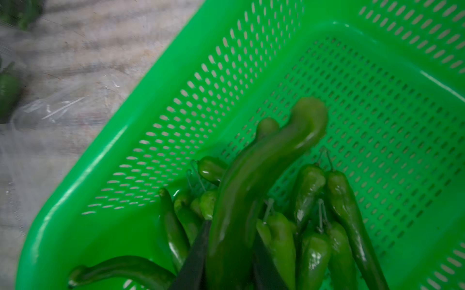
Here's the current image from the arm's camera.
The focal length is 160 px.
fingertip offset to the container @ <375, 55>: 15 cm right, then 8 cm up, then 12 cm forward
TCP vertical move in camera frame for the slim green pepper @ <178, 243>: down
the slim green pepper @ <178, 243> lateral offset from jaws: 4 cm left
